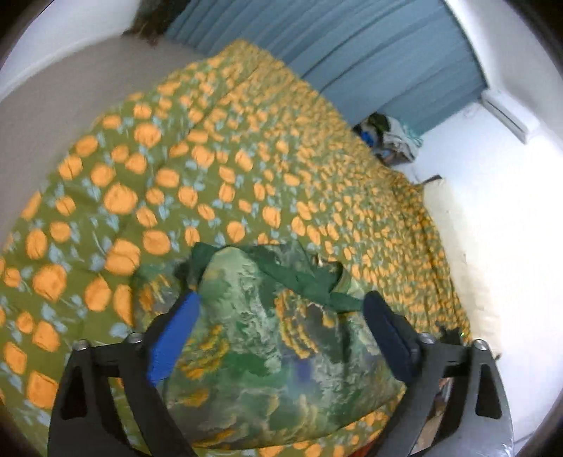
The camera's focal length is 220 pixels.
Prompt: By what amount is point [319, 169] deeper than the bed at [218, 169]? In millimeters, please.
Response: 322

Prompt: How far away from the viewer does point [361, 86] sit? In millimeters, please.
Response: 1681

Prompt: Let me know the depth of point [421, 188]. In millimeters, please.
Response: 1638

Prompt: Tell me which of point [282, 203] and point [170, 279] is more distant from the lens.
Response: point [282, 203]

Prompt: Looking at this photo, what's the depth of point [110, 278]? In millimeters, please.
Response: 188

